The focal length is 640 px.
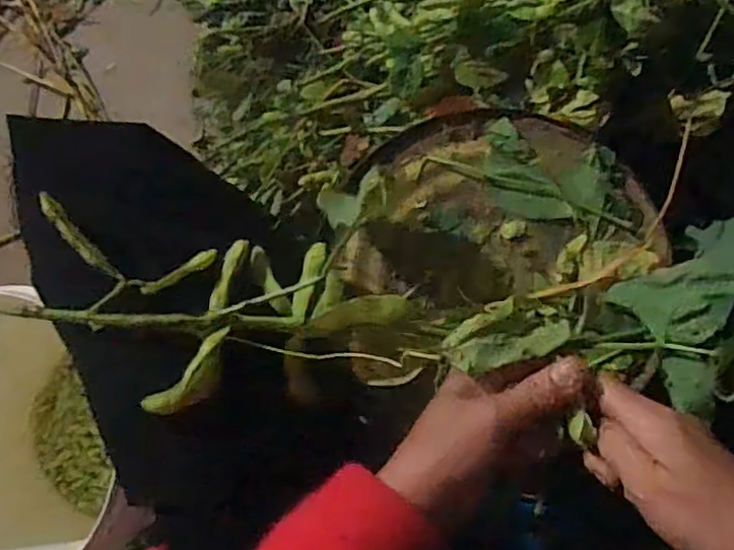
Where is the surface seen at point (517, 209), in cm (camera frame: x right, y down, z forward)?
(11.5, -5.0, 49.0)

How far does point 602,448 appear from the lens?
0.333 m

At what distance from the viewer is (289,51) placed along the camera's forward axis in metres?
0.751

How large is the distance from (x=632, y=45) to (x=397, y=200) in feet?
0.736

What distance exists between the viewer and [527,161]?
19.26 inches

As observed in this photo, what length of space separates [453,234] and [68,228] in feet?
0.911

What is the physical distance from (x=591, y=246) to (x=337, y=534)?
280 mm

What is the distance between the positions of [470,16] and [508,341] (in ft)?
1.047

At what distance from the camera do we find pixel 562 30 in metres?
0.522

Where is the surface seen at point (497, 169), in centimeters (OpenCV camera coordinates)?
(10.2, -8.1, 49.4)

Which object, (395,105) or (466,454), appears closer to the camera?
(466,454)

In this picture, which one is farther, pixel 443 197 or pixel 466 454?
pixel 443 197

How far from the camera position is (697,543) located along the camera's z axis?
0.287 metres

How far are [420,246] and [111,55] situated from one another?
0.648 meters

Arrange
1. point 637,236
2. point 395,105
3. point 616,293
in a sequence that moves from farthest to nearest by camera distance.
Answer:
point 395,105 > point 637,236 > point 616,293

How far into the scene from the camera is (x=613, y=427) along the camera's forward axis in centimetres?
32.8

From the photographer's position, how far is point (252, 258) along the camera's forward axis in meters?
0.390

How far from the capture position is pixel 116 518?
0.549 m

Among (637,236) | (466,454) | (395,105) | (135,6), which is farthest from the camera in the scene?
(135,6)

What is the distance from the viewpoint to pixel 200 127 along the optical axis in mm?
890

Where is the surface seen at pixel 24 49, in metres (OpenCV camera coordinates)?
(-0.491, -0.325, 0.938)

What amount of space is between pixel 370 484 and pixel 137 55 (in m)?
0.787
